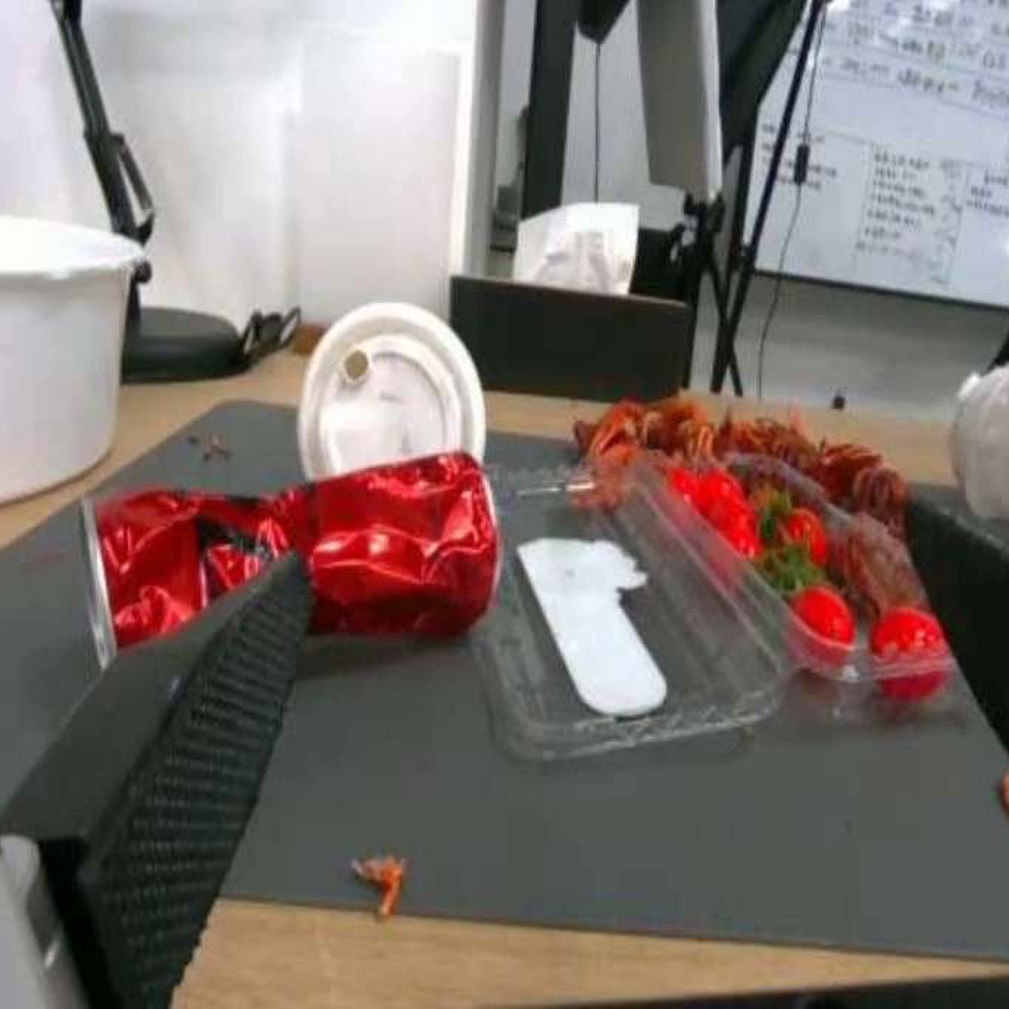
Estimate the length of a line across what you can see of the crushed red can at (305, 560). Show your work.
Physical span: about 12.5 cm
Endpoints: (105, 586), (498, 537)
Apparent span = sqrt((498 - 105)^2 + (586 - 537)^2) = 396 px
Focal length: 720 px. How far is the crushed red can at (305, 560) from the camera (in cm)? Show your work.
Depth = focal length * physical span / apparent span = 720 * 12.5 / 396 = 22.7 cm
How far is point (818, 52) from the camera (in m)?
2.351
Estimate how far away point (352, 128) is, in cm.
68.4
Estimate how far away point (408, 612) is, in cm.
25.8
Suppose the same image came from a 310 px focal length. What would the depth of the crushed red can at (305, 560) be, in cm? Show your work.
Depth = focal length * physical span / apparent span = 310 * 12.5 / 396 = 9.8 cm
